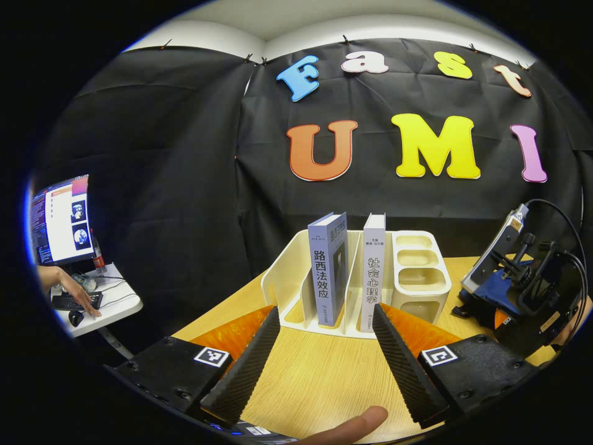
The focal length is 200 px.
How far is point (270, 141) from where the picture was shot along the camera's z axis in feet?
2.536

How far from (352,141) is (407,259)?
21.20 inches

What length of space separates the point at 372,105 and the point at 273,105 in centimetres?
43.7

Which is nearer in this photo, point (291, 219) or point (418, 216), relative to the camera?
point (418, 216)

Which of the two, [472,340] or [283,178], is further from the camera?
[283,178]

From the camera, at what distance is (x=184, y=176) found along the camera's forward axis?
673mm

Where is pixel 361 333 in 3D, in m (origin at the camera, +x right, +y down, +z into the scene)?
(0.108, 0.232, 0.291)

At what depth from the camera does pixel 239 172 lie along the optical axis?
0.846 metres

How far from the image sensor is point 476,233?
49.0cm

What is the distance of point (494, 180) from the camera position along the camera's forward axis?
41.5 centimetres

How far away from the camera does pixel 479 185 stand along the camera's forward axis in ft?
1.500

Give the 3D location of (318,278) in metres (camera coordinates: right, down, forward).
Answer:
(0.035, 0.107, 0.315)

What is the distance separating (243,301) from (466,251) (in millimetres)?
785

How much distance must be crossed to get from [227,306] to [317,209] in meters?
0.503

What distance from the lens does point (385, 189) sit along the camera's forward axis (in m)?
0.636

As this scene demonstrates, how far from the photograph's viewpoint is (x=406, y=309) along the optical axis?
9.23 inches

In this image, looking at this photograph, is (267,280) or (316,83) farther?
(316,83)

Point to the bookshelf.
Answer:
[290, 279]
